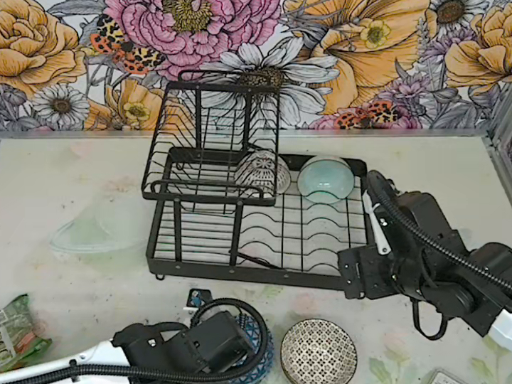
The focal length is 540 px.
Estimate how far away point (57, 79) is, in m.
1.167
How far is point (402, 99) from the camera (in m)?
1.219
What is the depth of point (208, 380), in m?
0.706
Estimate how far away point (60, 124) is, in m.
1.265
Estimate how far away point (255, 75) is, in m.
1.162
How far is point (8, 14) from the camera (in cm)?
104.1
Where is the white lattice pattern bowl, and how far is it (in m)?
(273, 176), 0.833 m
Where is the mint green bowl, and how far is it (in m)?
(314, 181), 1.095 m
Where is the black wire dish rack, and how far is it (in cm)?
(219, 190), 87.0 cm
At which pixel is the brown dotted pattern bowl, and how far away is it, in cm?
(319, 357), 87.6 cm
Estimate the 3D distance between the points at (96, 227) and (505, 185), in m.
0.872
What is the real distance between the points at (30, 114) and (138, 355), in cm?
83.4
